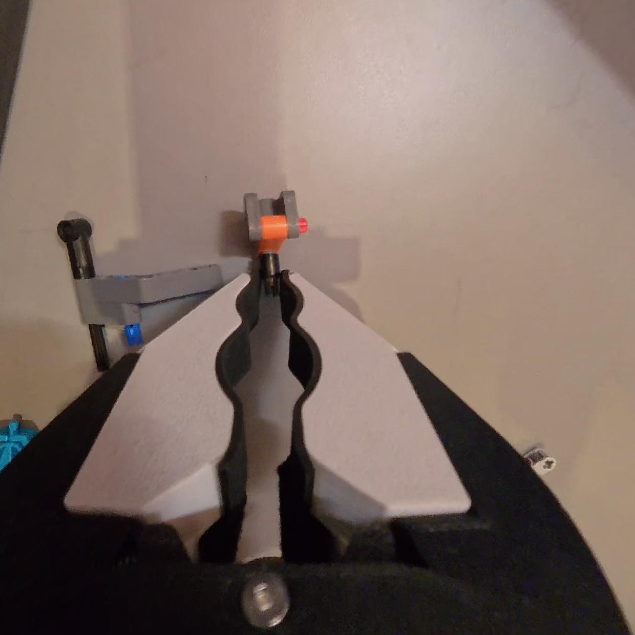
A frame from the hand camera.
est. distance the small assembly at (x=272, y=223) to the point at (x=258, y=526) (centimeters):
13.3
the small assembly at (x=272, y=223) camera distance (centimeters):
12.8
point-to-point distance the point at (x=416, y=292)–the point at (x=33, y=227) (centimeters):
14.3
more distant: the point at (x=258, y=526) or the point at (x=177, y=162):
point at (x=258, y=526)
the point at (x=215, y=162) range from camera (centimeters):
14.0
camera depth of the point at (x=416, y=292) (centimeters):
17.1
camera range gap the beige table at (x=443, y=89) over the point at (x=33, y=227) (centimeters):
2.3
